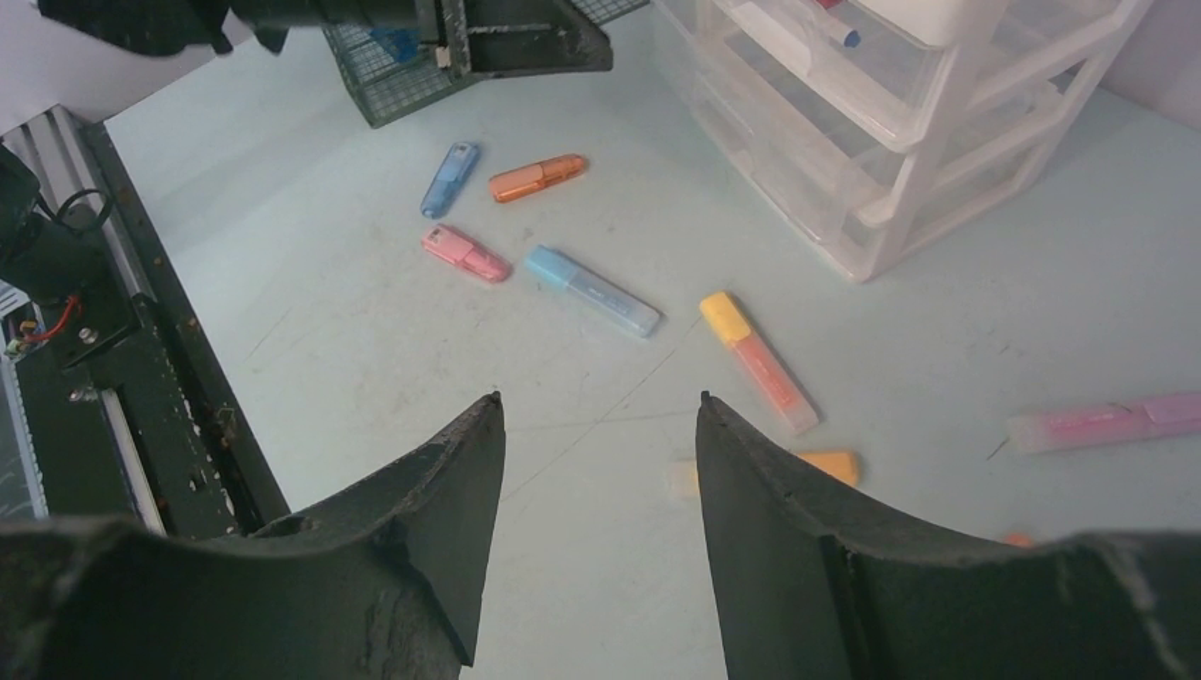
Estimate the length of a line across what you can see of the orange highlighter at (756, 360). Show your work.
Physical size ≈ 11.3 cm
Endpoints: (710, 297), (806, 428)
Size in the image = sqrt((806 - 710)^2 + (428 - 297)^2) = 162 px
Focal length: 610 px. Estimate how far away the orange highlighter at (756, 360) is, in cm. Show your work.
Distance = focal length * physical size / size in the image = 610 * 11.3 / 162 = 42.5 cm
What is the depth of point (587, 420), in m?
0.429
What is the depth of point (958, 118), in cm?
32.9
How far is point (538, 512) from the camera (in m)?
0.404
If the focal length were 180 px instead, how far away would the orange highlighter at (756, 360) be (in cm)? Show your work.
Distance = focal length * physical size / size in the image = 180 * 11.3 / 162 = 12.6 cm
